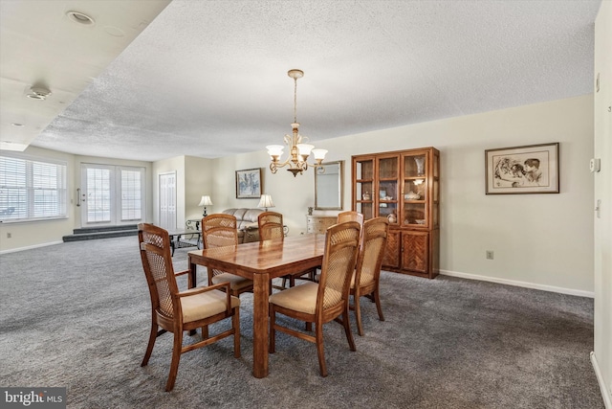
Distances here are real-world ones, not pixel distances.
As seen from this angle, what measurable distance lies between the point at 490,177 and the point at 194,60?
12.9ft

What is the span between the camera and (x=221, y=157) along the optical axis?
27.8ft

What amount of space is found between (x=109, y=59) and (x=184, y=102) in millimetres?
1453

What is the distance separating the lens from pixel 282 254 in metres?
2.49

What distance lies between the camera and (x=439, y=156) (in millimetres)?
4465

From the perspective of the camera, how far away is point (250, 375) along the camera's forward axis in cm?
192

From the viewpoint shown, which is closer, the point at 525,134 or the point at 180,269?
the point at 525,134

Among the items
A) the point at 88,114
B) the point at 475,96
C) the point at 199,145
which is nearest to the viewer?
the point at 475,96

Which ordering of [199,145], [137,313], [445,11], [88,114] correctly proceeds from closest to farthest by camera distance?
[445,11]
[137,313]
[88,114]
[199,145]

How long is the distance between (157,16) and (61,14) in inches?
20.2

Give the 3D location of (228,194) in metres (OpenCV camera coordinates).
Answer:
(-2.20, -0.27, 8.31)

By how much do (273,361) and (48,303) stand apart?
2880 mm

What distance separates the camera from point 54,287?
382cm

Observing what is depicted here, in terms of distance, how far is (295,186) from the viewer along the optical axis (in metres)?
6.57

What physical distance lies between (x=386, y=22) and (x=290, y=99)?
5.67 ft

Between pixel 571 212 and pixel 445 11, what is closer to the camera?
pixel 445 11

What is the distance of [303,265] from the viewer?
2.25 meters

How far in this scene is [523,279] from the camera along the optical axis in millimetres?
3855

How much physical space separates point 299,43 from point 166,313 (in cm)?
218

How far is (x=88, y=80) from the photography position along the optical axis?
2.70 m

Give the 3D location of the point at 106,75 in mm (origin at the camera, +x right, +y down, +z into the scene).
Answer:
(-1977, -1280, 2916)

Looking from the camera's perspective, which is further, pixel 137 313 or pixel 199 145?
pixel 199 145

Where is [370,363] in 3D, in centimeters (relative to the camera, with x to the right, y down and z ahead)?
(45, 112, 207)
